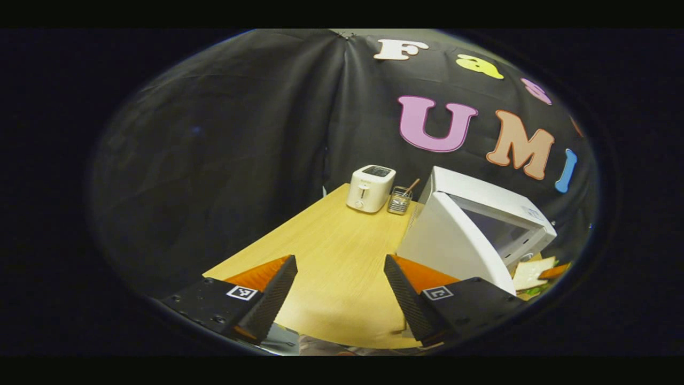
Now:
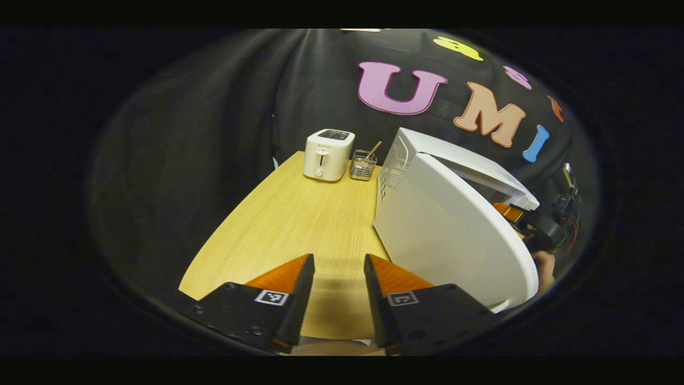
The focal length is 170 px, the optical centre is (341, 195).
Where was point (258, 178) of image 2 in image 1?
[307, 203]
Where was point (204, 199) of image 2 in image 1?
[255, 212]
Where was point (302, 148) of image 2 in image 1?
[348, 181]
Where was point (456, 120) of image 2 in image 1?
[489, 155]
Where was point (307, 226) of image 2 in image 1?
[339, 247]
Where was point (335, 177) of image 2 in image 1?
[374, 210]
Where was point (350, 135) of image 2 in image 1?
[392, 171]
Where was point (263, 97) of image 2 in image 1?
[316, 132]
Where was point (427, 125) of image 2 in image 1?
[462, 163]
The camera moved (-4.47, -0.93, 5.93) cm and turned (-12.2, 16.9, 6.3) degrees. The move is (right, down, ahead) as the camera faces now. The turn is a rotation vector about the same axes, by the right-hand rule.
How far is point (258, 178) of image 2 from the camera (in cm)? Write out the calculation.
In image 1: (307, 203)
Lens distortion: too large to triangulate
Depth ≈ 68.5 cm
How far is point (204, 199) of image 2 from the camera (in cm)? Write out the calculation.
In image 1: (255, 212)
Lens distortion: too large to triangulate
Depth ≈ 41.5 cm
